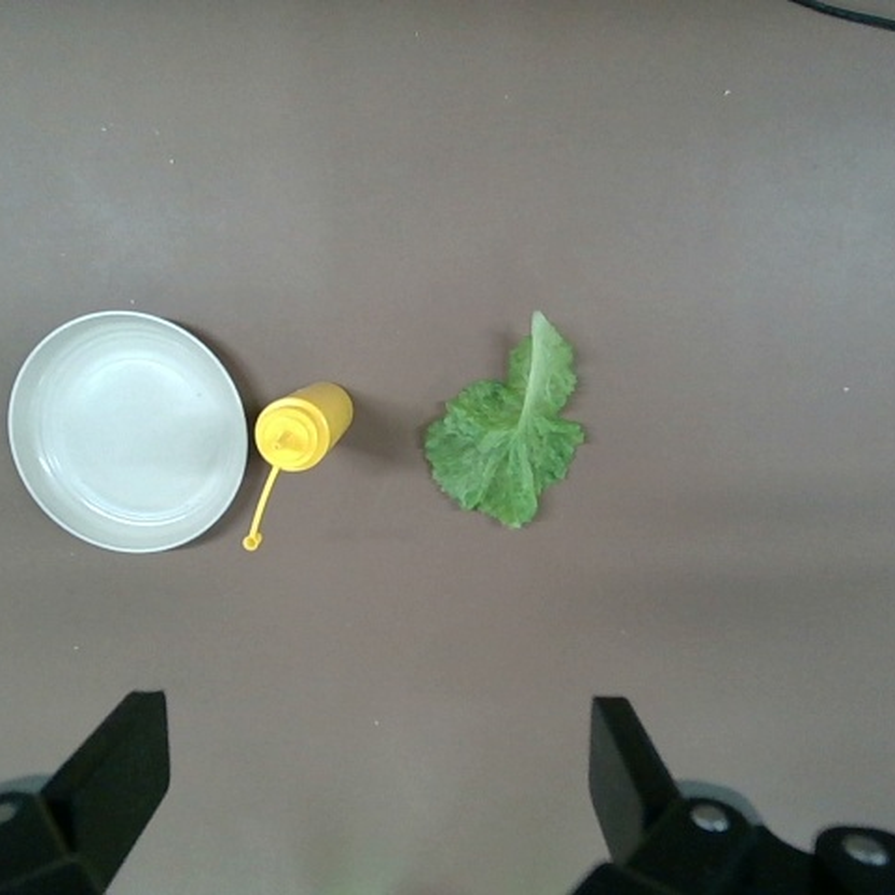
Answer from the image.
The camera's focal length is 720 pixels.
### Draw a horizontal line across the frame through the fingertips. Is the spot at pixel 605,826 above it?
No.

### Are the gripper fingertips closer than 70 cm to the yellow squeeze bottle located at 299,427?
Yes.

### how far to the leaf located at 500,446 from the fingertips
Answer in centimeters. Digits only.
42.3

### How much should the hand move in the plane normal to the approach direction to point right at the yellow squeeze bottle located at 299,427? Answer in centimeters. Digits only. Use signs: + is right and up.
-6.9, 4.0

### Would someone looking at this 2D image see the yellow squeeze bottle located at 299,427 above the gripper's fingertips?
Yes.

